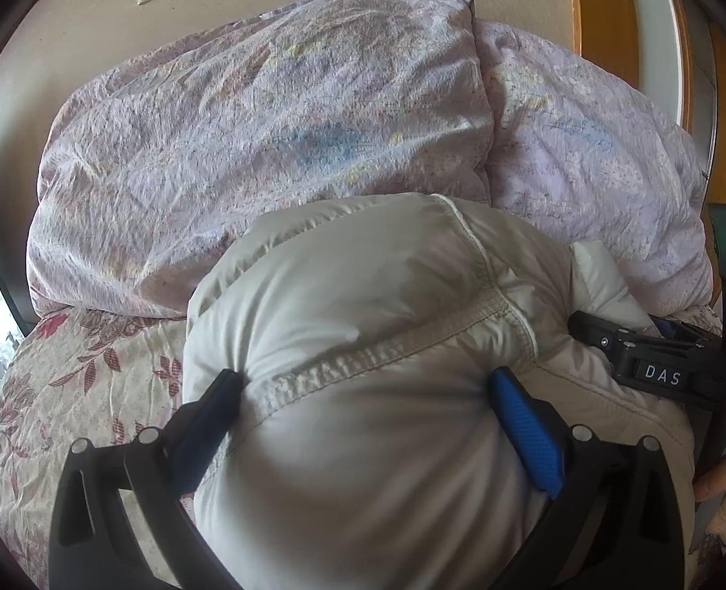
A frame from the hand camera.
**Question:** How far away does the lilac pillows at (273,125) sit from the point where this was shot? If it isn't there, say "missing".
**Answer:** It's about 0.200 meters away.

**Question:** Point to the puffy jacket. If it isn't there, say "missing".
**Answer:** (368,315)

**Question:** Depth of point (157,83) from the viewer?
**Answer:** It's roughly 0.181 meters from the lens.

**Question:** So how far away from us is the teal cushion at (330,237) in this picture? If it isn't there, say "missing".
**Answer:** missing

